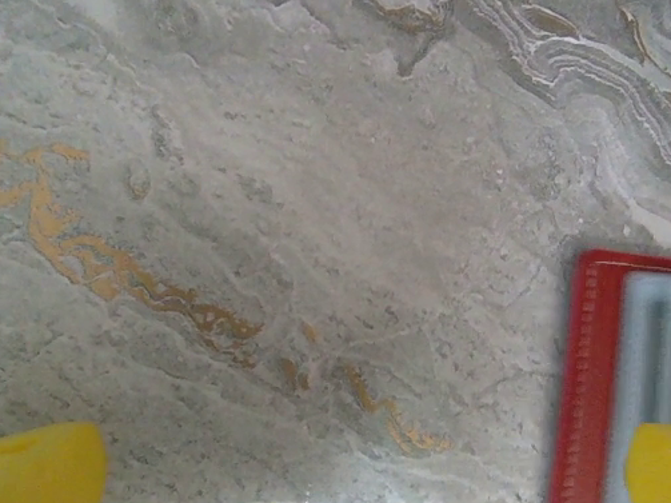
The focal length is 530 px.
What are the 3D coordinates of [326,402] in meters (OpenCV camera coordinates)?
(-0.002, 0.034, 0.117)

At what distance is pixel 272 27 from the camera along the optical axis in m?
0.11

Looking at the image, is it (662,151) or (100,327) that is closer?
(100,327)

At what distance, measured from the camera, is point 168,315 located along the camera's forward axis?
10.9 cm

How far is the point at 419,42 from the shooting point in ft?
0.40

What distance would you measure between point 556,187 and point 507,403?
56 mm

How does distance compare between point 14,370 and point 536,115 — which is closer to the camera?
point 14,370

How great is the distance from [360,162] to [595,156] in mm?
64

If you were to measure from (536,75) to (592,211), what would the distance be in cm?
3.8

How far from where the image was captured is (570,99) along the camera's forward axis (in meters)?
0.13

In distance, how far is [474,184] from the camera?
12.5 cm

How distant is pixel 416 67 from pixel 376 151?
2.2cm

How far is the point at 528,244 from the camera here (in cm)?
12.9

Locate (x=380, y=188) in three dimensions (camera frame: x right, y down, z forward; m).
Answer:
(0.010, -0.014, 0.119)

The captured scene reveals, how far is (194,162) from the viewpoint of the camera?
109mm

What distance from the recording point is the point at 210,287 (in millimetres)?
111

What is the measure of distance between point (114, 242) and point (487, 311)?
3.37 inches

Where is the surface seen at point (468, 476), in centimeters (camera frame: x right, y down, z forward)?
(3.3, 5.5, 12.6)

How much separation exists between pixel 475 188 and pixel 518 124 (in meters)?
0.02

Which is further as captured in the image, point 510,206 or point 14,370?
point 510,206

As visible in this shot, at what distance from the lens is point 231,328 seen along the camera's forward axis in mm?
112
